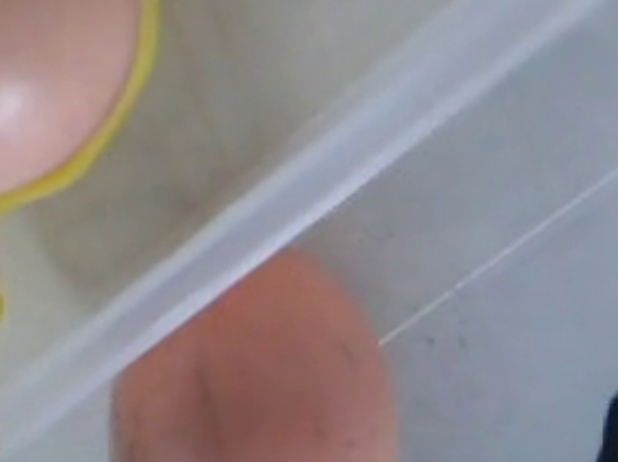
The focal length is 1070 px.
- From where this photo was taken, how far away is the spot at pixel <547, 322>? Roughly is fine.
- 7 inches.
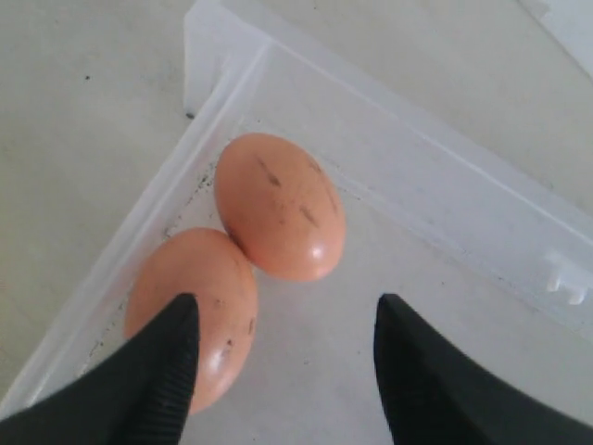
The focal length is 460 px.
- From where this photo was taken, how far away is the spot at pixel <211, 195>? Roughly is fine.
- 8 inches.
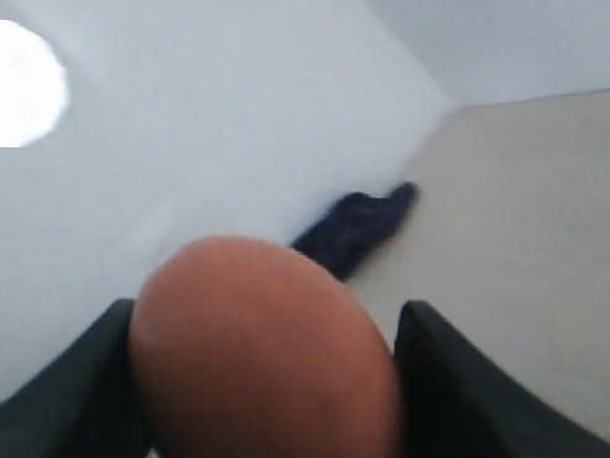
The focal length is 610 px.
- From where this photo was taken, how far away is the spot at pixel <506, 357>? Roughly is fine.
- 21 inches.
